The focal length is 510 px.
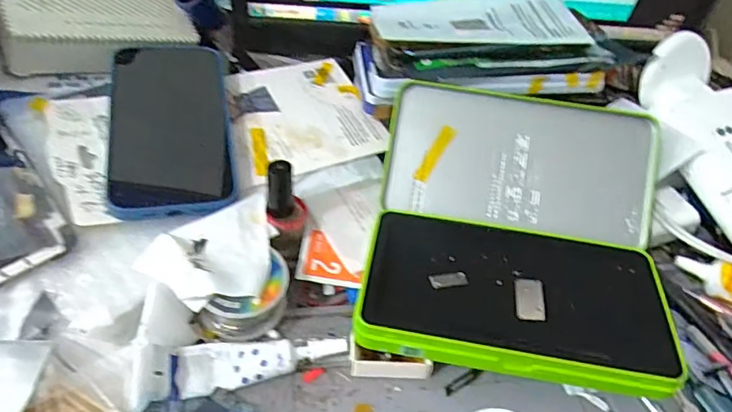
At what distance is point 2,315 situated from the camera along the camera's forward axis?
0.924 feet

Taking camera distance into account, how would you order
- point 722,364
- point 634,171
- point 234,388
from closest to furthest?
point 234,388, point 722,364, point 634,171

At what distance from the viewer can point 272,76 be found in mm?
441

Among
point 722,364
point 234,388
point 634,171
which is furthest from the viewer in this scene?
point 634,171

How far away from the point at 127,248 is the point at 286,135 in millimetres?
142

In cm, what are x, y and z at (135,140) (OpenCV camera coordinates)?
(-15.9, -4.5, 35.8)

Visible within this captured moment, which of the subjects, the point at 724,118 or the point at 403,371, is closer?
the point at 403,371

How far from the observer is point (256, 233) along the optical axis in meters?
0.330

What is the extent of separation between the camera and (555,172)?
37.9 centimetres

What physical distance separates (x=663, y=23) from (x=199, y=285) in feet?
1.575

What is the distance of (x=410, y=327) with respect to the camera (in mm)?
299

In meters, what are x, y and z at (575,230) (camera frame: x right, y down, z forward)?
(0.153, 0.018, 0.371)

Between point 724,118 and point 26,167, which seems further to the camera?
point 724,118

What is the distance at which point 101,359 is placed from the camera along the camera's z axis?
279 mm

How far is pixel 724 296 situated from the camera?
354mm

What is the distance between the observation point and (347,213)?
1.229ft

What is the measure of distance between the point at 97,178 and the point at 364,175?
18.2cm

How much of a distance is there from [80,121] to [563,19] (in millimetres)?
380

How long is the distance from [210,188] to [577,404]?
0.274m

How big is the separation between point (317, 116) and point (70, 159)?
0.177 m

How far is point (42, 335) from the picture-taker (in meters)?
0.281

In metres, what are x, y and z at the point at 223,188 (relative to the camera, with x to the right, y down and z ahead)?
(-0.099, -0.012, 0.361)
